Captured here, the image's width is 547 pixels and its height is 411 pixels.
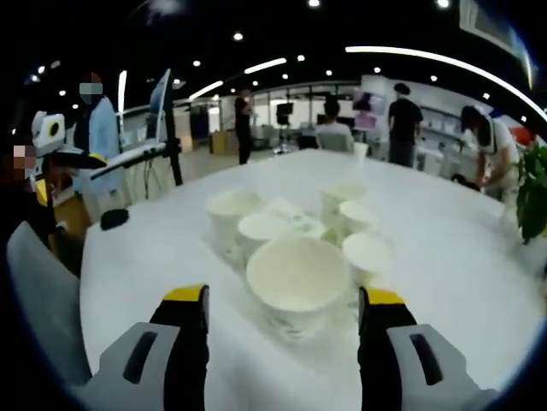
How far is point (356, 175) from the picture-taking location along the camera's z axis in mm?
595

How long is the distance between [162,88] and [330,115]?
1.91 m

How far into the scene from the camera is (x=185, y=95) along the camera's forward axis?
516.7 centimetres

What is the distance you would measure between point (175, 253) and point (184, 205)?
0.602 ft

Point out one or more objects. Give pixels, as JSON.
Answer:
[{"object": "white table", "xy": [444, 257]}]

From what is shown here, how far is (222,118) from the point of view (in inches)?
225.27

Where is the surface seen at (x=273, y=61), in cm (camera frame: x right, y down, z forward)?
(-16.8, -365.1, 346.0)

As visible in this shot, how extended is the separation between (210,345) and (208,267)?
112 millimetres

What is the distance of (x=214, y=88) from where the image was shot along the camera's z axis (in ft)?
16.97

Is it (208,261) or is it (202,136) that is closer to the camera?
(208,261)

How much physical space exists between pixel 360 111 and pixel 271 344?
3.24 m

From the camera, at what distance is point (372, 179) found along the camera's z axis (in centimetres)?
56.3

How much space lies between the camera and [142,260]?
215 mm

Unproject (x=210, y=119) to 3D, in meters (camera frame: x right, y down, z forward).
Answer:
(-2.524, -3.167, 5.664)

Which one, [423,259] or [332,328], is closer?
[332,328]

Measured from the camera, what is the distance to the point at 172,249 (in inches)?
9.70

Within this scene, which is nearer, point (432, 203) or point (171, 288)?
point (171, 288)

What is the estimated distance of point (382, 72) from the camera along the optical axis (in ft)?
11.20
